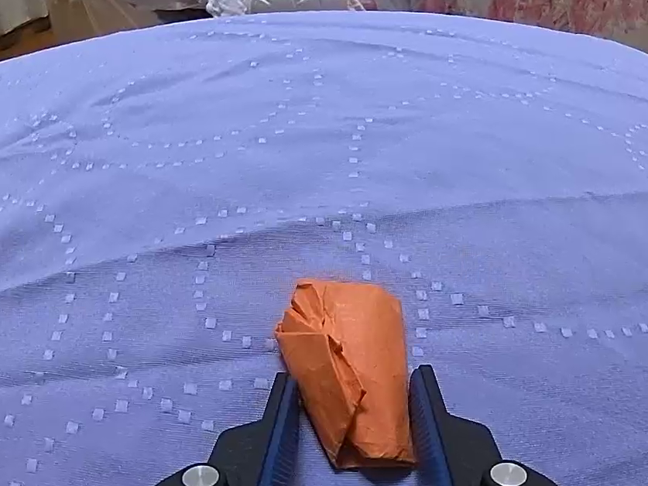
Along its longest axis, the orange paper at pixel (x=339, y=334) measures 0.050 m.
The orange paper at pixel (x=339, y=334) has a width of 0.029 m.
The distance between the lens and the orange paper at pixel (x=339, y=334) is 0.122 m.
